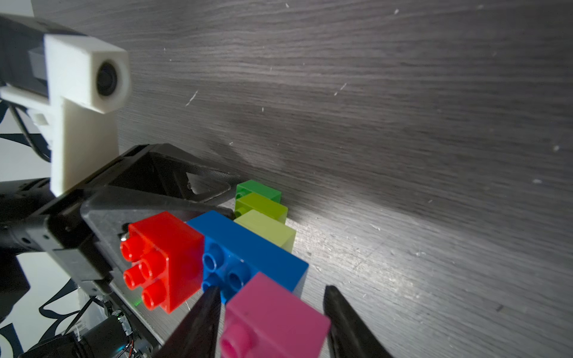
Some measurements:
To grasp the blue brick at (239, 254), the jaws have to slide left.
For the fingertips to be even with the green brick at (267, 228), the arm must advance 0.028 metres.
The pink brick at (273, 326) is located 0.031 metres from the end effector's fingertips.
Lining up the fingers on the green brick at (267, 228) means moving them 0.007 metres to the left and 0.015 metres up.
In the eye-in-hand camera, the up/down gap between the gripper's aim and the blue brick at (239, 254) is 0.021 metres up.
